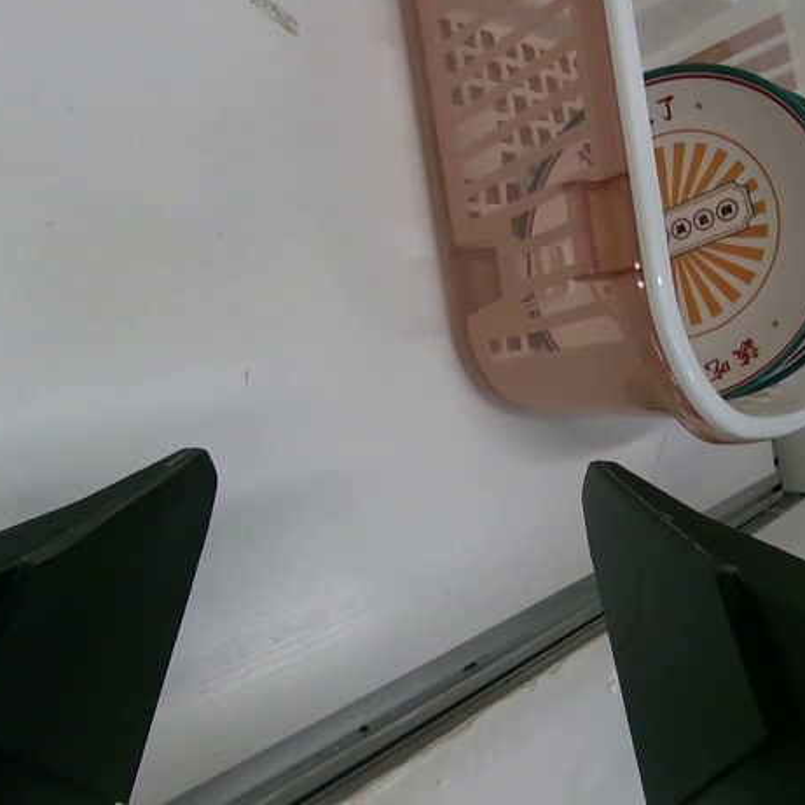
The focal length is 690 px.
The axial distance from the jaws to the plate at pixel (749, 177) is 25.2 cm.
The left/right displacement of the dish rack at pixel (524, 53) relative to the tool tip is 5.7 cm to the right.
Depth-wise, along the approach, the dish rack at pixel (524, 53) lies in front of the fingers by 28.2 cm.
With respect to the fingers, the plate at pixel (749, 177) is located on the right.
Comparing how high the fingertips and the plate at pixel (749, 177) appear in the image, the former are lower.
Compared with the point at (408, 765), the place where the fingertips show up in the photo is higher.
